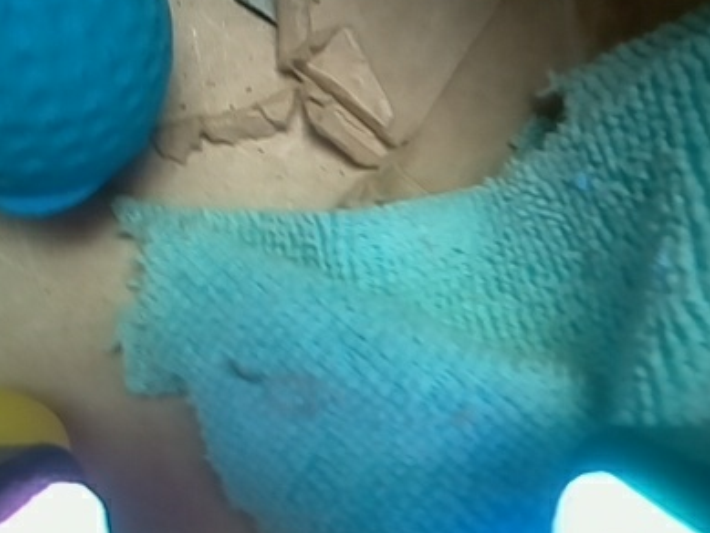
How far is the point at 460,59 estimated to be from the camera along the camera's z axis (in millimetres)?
109

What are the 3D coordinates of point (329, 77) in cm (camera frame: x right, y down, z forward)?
(-0.4, -3.3, 10.4)

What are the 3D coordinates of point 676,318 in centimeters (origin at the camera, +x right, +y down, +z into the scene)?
(3.7, 0.6, 7.1)

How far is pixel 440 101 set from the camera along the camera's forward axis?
109mm

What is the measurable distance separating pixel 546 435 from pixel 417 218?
0.037m

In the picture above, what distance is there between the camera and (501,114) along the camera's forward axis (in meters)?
0.109

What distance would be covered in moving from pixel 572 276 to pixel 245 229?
49 millimetres

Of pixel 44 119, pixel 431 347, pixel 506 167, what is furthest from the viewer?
pixel 506 167

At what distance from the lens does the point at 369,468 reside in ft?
0.282

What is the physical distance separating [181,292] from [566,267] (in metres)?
0.057

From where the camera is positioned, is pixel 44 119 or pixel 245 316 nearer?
pixel 44 119

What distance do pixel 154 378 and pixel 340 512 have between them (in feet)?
0.117

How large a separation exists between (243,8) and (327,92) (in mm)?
21

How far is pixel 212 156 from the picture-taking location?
0.334 ft

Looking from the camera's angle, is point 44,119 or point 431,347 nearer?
point 44,119

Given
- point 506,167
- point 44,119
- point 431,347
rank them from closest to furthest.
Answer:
point 44,119
point 431,347
point 506,167

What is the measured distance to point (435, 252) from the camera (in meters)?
0.092

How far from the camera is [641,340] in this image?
7.3 centimetres

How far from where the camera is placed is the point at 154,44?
73mm

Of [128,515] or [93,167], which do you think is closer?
[93,167]

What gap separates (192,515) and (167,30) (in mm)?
75

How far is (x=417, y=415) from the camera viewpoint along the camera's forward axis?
0.276 feet

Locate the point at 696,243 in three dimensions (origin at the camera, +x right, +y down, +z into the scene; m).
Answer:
(0.040, -0.003, 0.071)
